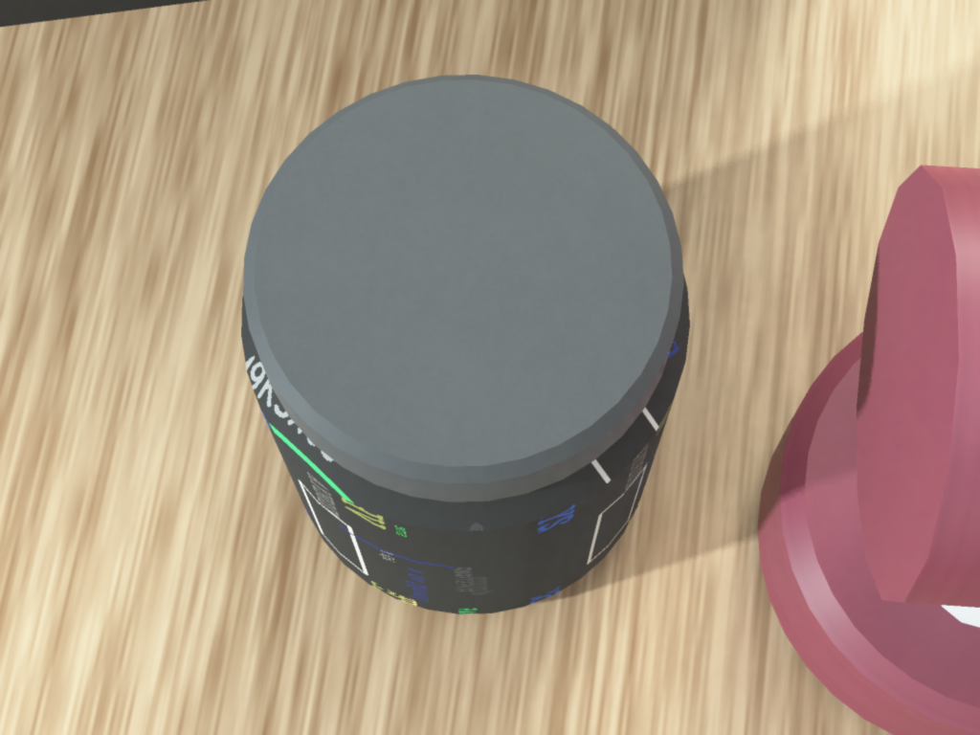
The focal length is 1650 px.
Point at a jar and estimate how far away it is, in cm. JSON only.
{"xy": [466, 337], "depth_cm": 24.7}
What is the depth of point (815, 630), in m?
0.304
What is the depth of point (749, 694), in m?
0.326
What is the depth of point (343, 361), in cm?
24.6
